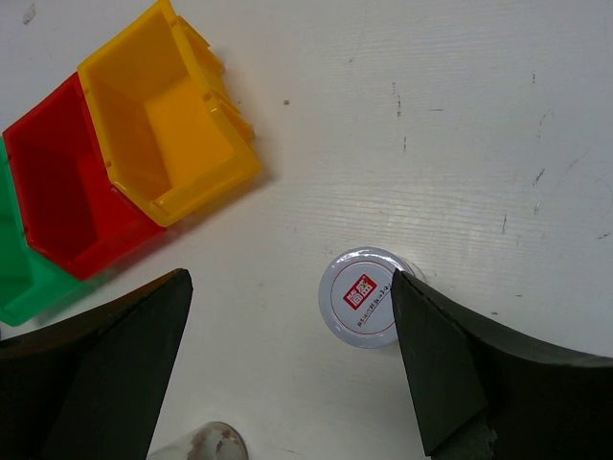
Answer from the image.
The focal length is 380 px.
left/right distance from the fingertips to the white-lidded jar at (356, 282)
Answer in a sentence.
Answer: The left/right displacement of the white-lidded jar at (356, 282) relative to the tool tip is 3.7 cm right.
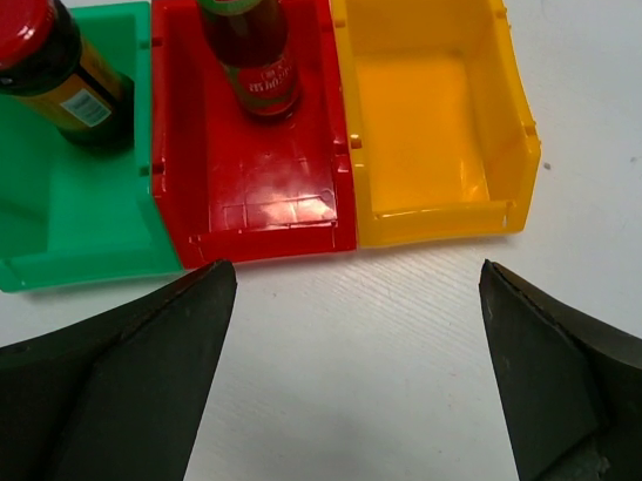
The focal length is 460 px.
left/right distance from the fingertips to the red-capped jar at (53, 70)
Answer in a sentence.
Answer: The left/right displacement of the red-capped jar at (53, 70) relative to the tool tip is 18.0 cm left.
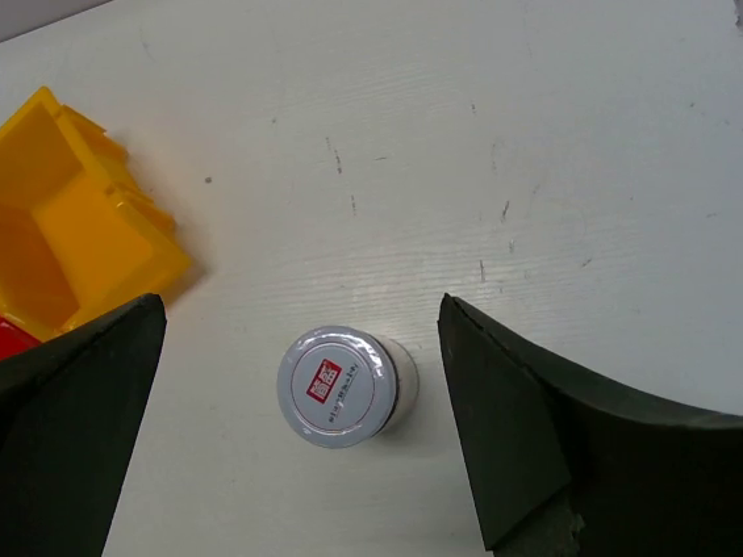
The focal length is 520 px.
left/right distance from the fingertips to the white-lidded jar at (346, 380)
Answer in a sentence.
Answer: The left/right displacement of the white-lidded jar at (346, 380) relative to the tool tip is 1.8 cm right.
